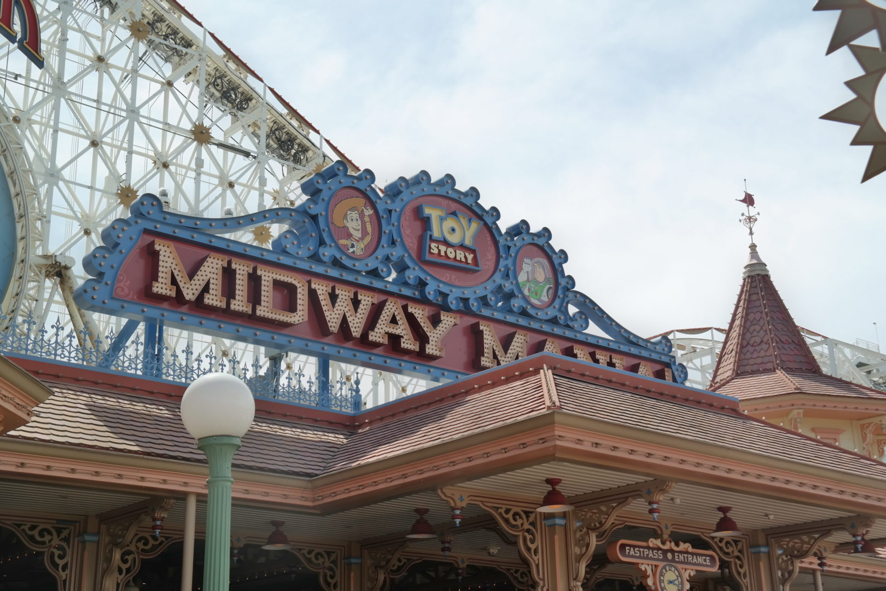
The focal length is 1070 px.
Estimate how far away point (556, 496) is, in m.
9.125
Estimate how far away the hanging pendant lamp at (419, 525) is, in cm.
1031.2
